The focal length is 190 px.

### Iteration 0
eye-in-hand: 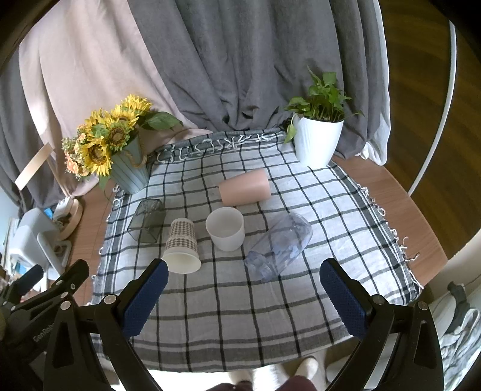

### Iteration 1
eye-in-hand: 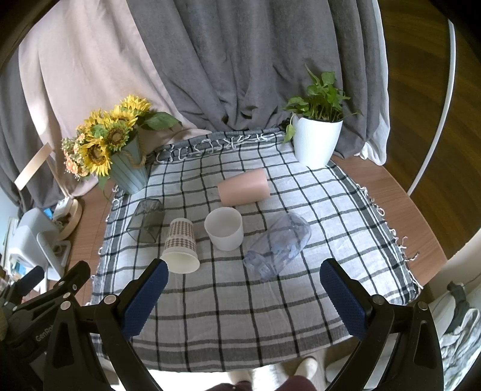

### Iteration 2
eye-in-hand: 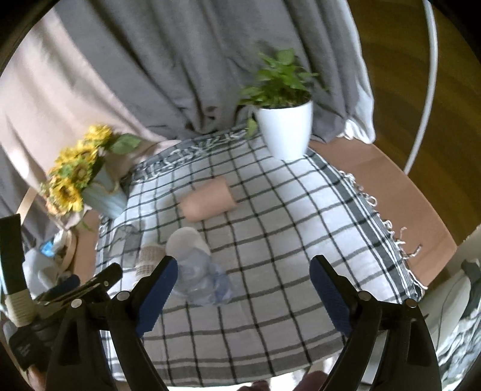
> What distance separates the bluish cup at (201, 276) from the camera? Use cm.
20.4 centimeters
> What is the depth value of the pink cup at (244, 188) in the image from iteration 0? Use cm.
40.2 centimeters
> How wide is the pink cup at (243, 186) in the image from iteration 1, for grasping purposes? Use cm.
7.0 centimeters
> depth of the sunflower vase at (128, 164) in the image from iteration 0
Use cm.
43.1 centimeters
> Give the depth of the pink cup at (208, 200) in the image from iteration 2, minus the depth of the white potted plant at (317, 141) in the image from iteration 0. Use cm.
-6.9 centimeters
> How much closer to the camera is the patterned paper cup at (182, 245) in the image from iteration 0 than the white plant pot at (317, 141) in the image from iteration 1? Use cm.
13.0 centimeters
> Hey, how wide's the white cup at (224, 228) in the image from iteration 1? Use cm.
6.7 centimeters
